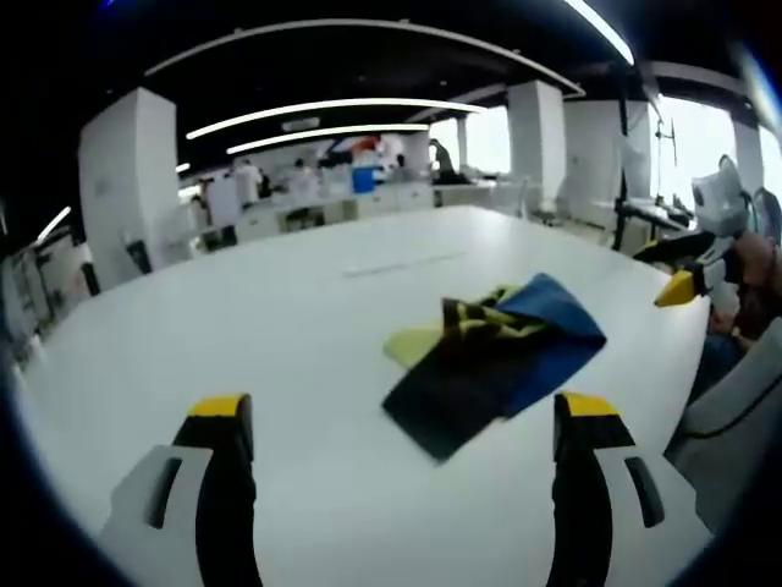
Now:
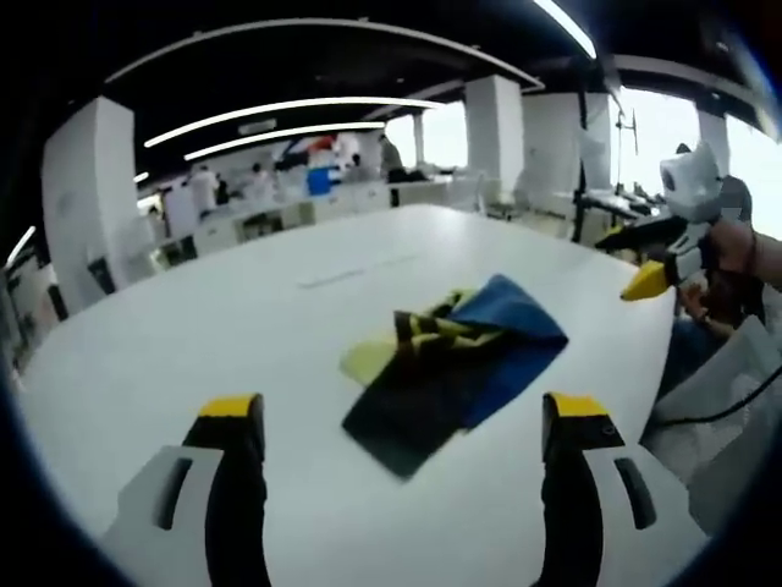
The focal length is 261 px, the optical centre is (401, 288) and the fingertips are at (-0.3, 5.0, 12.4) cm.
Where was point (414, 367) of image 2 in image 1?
[459, 352]
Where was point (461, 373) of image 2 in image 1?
[503, 362]
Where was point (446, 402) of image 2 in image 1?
[487, 390]
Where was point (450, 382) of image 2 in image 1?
[491, 370]
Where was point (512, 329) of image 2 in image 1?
[554, 324]
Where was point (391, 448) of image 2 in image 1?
[430, 431]
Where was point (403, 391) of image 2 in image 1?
[446, 377]
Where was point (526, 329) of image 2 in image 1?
[566, 325]
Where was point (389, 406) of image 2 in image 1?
[430, 390]
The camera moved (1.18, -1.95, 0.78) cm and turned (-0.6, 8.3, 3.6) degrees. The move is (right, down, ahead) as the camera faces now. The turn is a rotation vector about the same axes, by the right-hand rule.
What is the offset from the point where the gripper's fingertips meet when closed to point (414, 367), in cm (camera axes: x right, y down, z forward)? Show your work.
Match in image 1: (459, 352)
Lens distortion: small
Without the rotation = (459, 352) rotated by (0.6, -8.3, -3.6) degrees = (424, 345)
Shift in y = 345 - 367 = -22 px
Pixels from centre = 345 - 288 = 57 px
Depth = (focal length · move down - pixels from centre · move ahead) / shift = (261 · (-1.95) - 57 · 0.78) / (-22) = (-508.95 - 44.46) / (-22) = -553.41 / (-22) = 25.2 cm
Right of the camera ≈ 1.3 cm
Down from the camera ≈ 7.8 cm
Offset = (right, down, depth) - fingertips = (1.3, 7.8, 25.2) - (-0.3, 5.0, 12.4) = (1.6, 2.8, 12.8) cm
If I closed now, would that point be between the fingertips? no
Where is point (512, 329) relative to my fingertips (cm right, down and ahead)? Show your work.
Match in image 1: (554, 324)
Lens distortion: significant, but it mostly cancels in the depth
Without the rotation = (554, 324) rotated by (0.6, -8.3, -3.6) degrees = (508, 311)
Shift in y = 311 - 329 = -18 px
Pixels from centre = 311 - 288 = 23 px
Depth = (focal length · move down - pixels from centre · move ahead) / shift = (261 · (-1.95) - 23 · 0.78) / (-18) = (-508.95 - 17.94) / (-18) = -526.89 / (-18) = 29.3 cm
Right of the camera ≈ 13.5 cm
Down from the camera ≈ 4.9 cm
Offset = (right, down, depth) - fingertips = (13.5, 4.9, 29.3) - (-0.3, 5.0, 12.4) = (13.8, -0.1, 16.9) cm
If I closed now, would that point be between the fingertips? no
